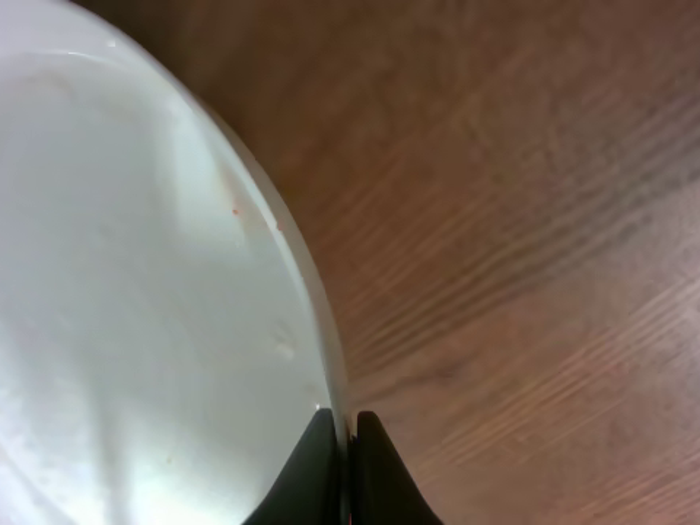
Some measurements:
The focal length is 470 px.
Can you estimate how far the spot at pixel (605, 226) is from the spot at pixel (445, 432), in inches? ~3.6 in
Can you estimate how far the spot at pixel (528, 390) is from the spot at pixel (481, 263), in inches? ~1.9 in
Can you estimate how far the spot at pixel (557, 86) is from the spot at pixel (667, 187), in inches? ~1.8 in
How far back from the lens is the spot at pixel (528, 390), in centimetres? Estimated at 16.6 cm.
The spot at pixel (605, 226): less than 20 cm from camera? yes
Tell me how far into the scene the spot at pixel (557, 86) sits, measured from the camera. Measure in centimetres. Roughly 14.3 cm.
